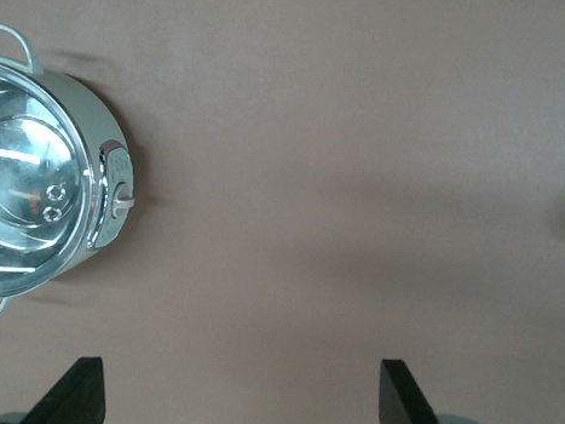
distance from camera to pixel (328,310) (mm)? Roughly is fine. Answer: 626
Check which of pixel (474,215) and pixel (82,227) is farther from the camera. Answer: pixel (474,215)
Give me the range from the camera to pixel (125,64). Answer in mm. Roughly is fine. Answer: 568
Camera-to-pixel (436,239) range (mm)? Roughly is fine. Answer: 610
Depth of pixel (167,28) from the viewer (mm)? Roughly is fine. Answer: 561
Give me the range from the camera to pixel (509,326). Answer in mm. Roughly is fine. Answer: 633
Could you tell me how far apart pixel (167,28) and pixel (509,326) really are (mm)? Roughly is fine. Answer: 585
